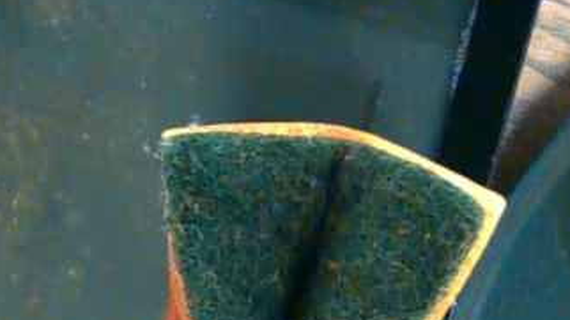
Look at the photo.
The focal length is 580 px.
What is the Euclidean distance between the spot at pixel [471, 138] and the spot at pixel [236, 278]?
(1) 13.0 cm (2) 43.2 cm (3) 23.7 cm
1
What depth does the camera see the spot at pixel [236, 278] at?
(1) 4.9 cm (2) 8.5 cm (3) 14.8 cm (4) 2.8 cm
2
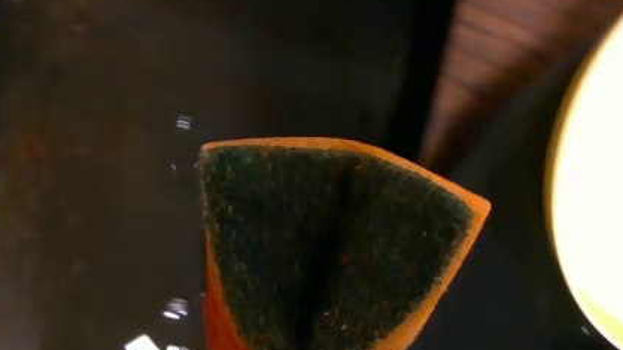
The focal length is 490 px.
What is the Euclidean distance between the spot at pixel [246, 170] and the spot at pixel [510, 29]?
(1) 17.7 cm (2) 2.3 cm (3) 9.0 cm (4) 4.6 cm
1
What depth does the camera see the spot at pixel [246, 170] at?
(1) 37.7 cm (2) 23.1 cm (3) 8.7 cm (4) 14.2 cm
3
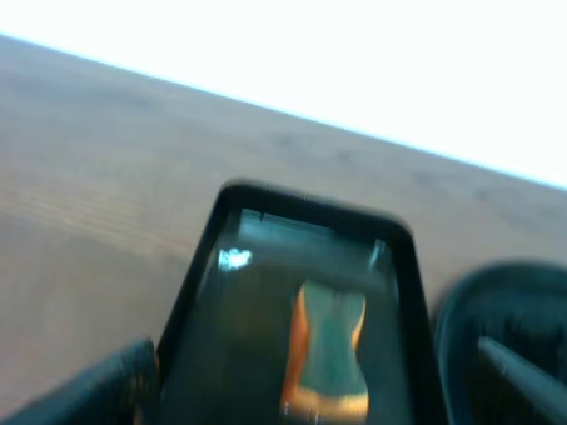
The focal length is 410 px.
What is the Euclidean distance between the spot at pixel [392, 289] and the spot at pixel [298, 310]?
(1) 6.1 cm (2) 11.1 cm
2
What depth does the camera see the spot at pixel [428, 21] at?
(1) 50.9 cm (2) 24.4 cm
1
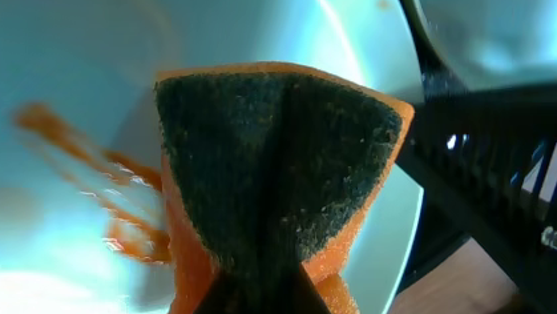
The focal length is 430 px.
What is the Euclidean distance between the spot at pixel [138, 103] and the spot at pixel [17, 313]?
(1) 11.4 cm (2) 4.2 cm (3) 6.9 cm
3
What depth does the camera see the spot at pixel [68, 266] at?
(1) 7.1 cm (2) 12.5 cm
2
